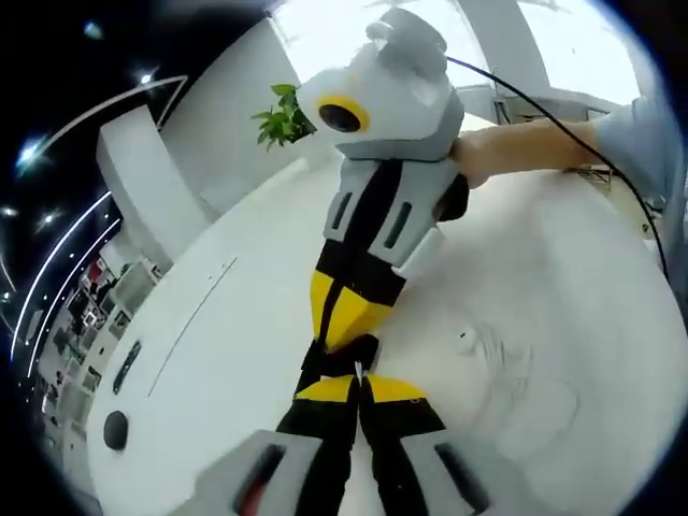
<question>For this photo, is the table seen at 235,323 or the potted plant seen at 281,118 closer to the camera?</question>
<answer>It looks like the table is nearer.</answer>
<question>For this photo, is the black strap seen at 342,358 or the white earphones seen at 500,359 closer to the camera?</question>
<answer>It looks like the white earphones is nearer.</answer>
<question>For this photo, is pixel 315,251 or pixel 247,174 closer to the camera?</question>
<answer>It looks like pixel 315,251 is nearer.</answer>
